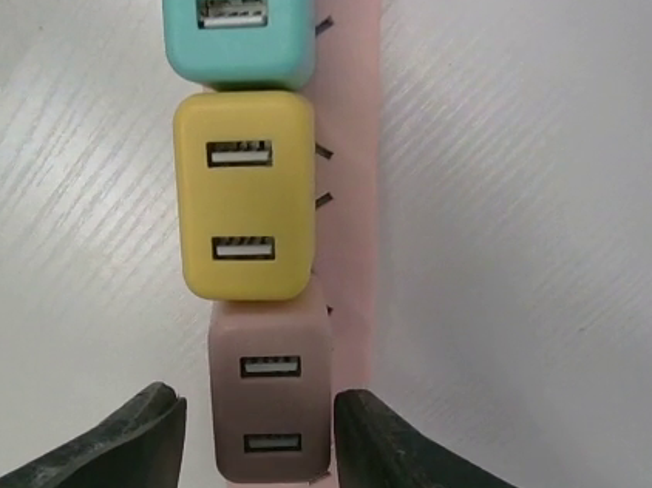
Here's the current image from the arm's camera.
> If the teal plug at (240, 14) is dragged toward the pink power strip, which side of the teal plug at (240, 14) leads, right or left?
right
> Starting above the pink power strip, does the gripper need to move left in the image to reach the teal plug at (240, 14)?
yes
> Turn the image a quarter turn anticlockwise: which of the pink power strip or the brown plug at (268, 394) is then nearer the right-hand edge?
the brown plug
